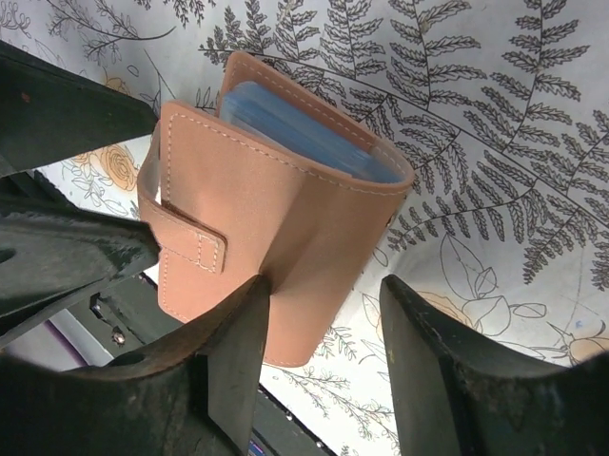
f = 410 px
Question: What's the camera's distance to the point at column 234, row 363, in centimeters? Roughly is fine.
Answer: I'd say 9 cm.

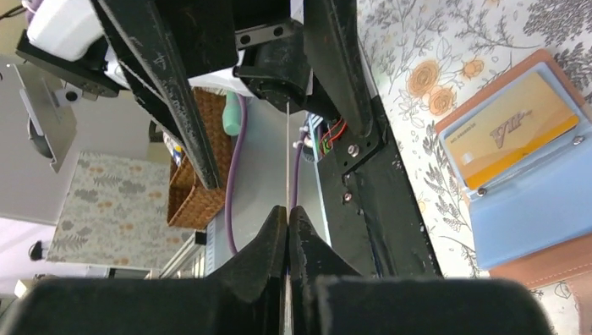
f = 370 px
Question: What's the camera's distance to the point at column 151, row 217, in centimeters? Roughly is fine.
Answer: I'd say 215 cm.

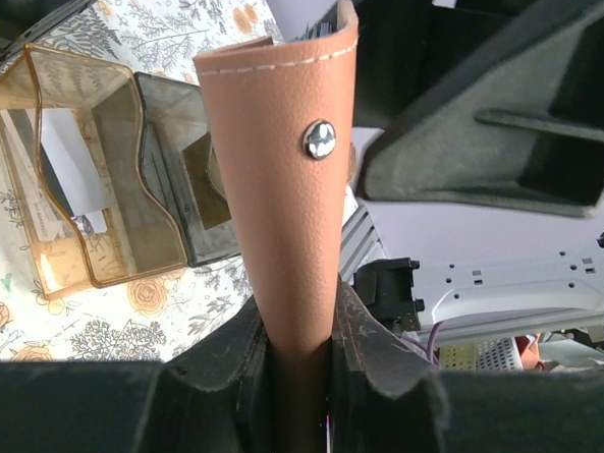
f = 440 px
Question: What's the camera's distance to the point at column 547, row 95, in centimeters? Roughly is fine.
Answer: I'd say 12 cm.

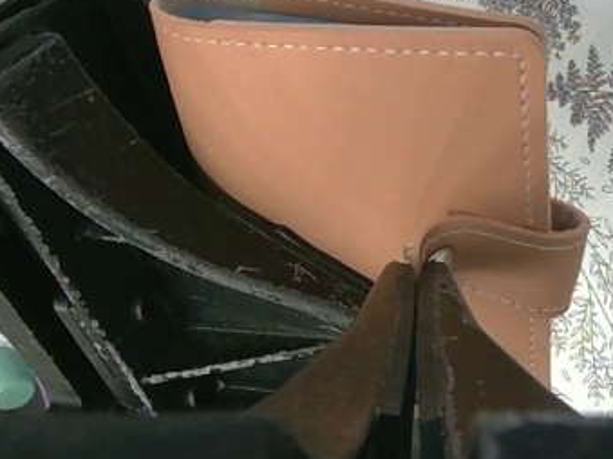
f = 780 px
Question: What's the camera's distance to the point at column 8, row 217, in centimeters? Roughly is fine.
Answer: I'd say 17 cm.

